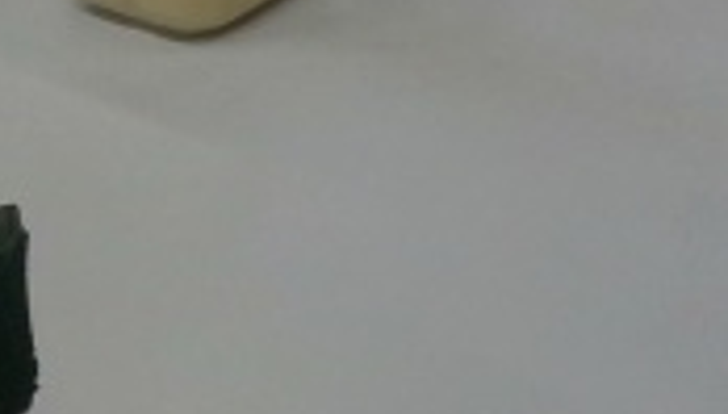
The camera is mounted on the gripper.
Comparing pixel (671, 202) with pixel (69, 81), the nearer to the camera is pixel (671, 202).
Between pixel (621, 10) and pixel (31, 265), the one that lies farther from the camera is pixel (621, 10).
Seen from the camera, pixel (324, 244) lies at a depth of 247 millimetres.
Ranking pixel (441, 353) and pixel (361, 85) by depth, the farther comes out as pixel (361, 85).
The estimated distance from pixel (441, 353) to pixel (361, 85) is 128 millimetres.
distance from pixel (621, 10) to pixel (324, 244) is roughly 184 millimetres
